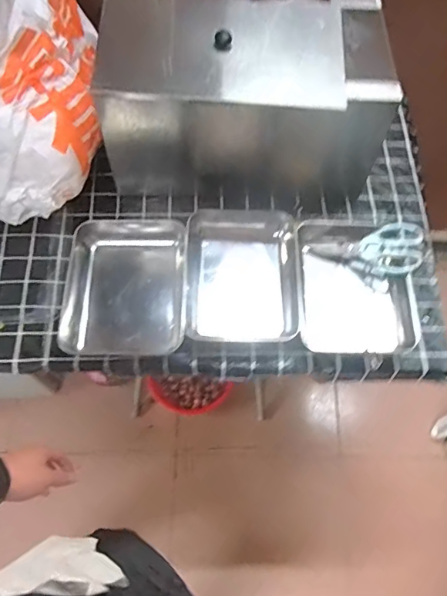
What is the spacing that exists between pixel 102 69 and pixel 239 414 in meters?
0.965

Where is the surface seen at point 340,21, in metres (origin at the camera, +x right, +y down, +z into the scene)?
(0.192, -0.452, 0.798)

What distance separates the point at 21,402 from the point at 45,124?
94.7 centimetres

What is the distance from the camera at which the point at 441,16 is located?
0.972 meters

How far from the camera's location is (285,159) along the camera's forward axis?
983 millimetres

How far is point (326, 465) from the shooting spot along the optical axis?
1.392m

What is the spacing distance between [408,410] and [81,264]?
104.2 cm

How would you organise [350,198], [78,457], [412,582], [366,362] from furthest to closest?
[78,457] > [412,582] > [350,198] > [366,362]

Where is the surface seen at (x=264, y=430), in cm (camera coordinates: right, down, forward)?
(12.5, 40.1, 141.2)

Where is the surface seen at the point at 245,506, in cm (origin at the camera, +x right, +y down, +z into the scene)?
(6.5, 61.6, 137.2)

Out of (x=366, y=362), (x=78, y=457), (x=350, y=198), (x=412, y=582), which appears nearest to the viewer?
(x=366, y=362)

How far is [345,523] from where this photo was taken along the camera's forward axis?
131.7cm

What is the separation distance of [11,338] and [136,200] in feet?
1.131

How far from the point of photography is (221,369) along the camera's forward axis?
2.577ft

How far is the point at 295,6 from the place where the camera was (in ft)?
2.671

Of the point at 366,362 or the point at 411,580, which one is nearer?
the point at 366,362

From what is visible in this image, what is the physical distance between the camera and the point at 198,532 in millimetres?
1344

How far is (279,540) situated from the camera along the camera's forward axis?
4.382 ft

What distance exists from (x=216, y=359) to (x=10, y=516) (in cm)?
94.6

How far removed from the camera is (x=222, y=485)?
1.385m

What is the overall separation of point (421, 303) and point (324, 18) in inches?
20.03

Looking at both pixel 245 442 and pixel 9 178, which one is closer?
pixel 9 178

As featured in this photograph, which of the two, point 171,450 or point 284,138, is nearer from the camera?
point 284,138
